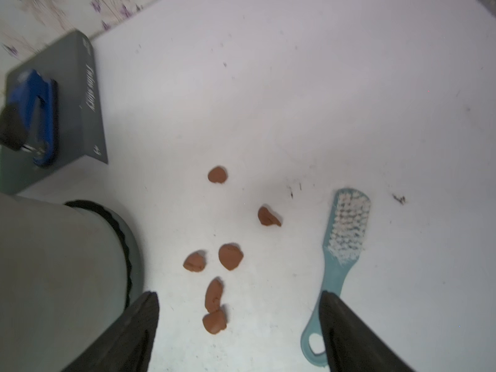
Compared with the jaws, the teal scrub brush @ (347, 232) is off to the right.
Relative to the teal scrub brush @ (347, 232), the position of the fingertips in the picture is lower.
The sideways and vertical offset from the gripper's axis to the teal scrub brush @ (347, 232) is 0.12m right and 0.05m down.
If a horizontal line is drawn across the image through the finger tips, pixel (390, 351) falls below it.
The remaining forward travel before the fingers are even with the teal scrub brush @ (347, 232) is 0.11m.
